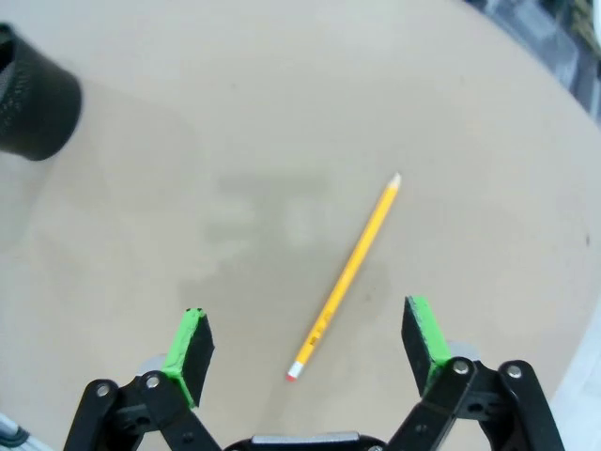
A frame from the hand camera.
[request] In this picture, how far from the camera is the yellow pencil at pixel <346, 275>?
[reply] 10.1 in.
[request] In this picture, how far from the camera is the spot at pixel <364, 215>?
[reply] 10.2 in.
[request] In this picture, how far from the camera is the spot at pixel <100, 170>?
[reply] 9.0 in.
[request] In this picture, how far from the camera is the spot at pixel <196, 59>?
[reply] 9.2 in.
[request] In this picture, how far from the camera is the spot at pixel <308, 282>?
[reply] 10.1 in.
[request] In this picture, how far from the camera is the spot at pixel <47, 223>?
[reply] 8.7 in.
